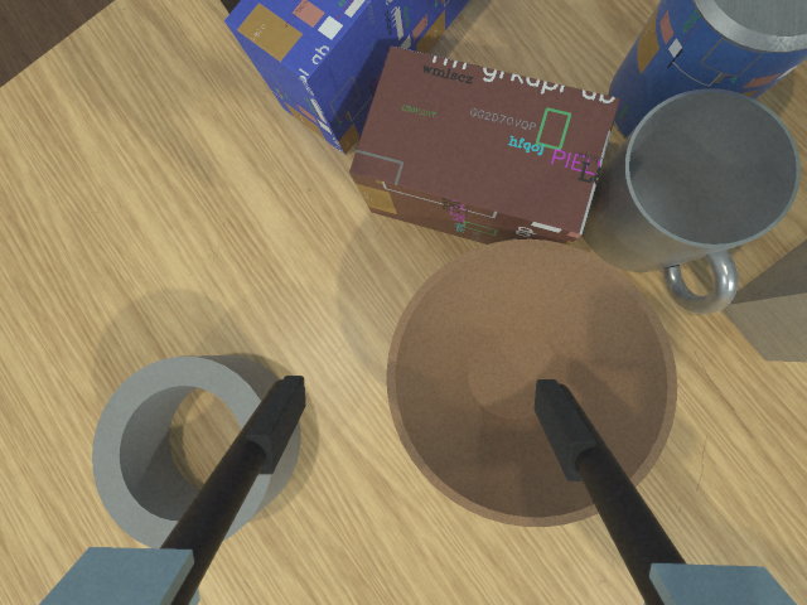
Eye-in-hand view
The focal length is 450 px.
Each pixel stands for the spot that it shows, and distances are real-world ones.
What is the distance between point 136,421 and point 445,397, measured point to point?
18.8 centimeters
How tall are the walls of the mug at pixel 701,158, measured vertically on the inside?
7.7 centimeters
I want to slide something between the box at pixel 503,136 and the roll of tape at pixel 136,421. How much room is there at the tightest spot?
12.9 centimeters
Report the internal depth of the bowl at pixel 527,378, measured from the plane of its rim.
5.2 centimeters
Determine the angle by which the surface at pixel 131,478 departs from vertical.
0 deg
